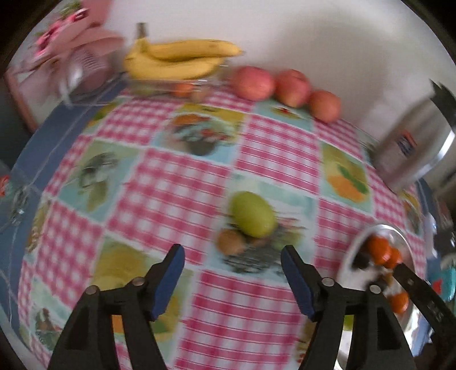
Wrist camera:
Prompt: Who is nearer to the camera, the small brown fruit at (230, 241) or the tabletop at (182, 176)?
Response: The small brown fruit is closer to the camera.

Prompt: Compute the norm of the vector from the steel bowl at (379, 228) to the small brown fruit at (230, 241).
Response: That's roughly 0.207 metres.

Prompt: For a two-finger grasp, how wide is the green fruit at (254, 214)?
Response: Probably around 0.053 metres.

Prompt: Please determine how far apart the green fruit at (254, 214) and the tabletop are.
Response: roughly 0.101 metres

